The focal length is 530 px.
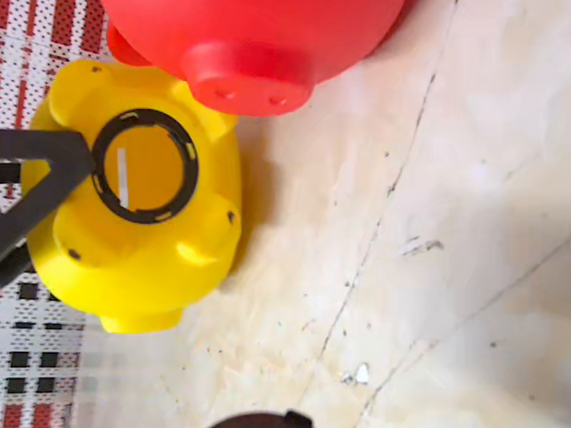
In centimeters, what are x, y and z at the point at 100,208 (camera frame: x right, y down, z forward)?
(-7.3, -0.2, 20.5)

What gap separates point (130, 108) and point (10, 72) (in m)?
0.483

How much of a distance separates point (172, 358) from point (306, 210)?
165 millimetres

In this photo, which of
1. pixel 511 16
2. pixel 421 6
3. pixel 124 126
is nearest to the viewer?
pixel 511 16

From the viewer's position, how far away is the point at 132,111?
21.0cm

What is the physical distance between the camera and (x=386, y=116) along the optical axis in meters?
0.177

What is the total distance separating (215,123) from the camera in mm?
224

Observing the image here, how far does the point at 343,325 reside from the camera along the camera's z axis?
0.183 meters

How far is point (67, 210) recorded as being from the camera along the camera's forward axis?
19.7cm

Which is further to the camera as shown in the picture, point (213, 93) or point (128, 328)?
point (128, 328)

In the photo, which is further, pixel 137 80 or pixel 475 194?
pixel 137 80

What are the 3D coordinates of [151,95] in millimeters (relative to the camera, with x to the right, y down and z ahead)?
(-55, -45, 214)

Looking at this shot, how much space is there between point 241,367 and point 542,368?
0.150 metres

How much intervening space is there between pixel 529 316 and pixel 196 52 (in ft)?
0.349

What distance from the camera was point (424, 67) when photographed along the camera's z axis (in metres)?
0.164

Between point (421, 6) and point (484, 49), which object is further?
point (421, 6)

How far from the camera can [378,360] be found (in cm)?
16.7

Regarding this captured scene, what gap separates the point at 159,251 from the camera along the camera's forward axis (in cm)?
21.3

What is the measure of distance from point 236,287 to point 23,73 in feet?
1.601

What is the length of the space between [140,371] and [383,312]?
27.1cm

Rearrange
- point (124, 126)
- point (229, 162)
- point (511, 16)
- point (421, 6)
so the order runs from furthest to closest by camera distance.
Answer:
point (229, 162) → point (124, 126) → point (421, 6) → point (511, 16)

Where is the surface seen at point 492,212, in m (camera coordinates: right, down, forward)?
(0.052, 0.000, 0.138)

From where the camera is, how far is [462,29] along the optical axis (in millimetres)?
154
